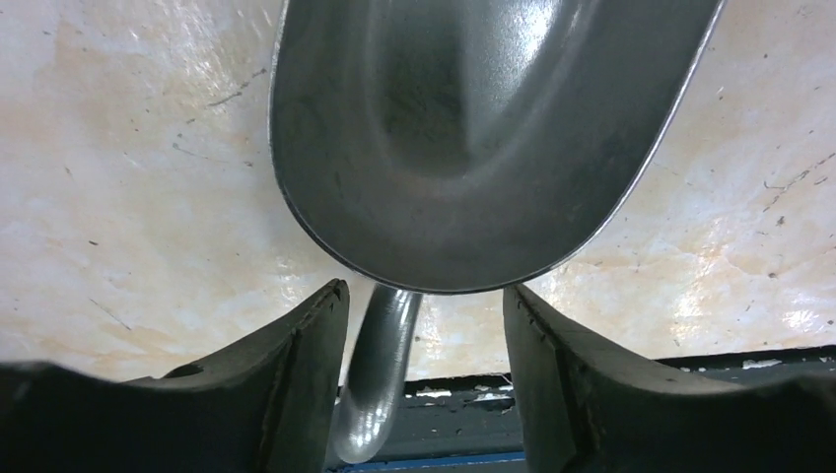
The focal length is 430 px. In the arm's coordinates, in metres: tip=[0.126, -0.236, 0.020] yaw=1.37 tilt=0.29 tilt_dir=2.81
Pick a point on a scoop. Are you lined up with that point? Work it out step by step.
Scoop: at (474, 138)
Going straight down, the gripper lands at: (423, 268)
Gap right in the image ≈ 0.013 m
Gap up in the image ≈ 0.055 m
Image right, in the arm's axes = (cos(yaw), sin(yaw)) = (cos(1.37), sin(1.37)) = (0.199, 0.980)
Image up, in the arm's axes = (-sin(yaw), cos(yaw)) = (-0.980, 0.199)
Move = gap right × image right + gap up × image up = 0.013 × (0.199, 0.980) + 0.055 × (-0.980, 0.199) = (-0.051, 0.024) m
New position = tip + move = (0.126, -0.236) + (-0.051, 0.024) = (0.075, -0.212) m
Distance to move = √((-0.051)² + 0.024²) = 0.056 m
Lined up (within 0.02 m)? 0.056 ≥ 0.02, so no
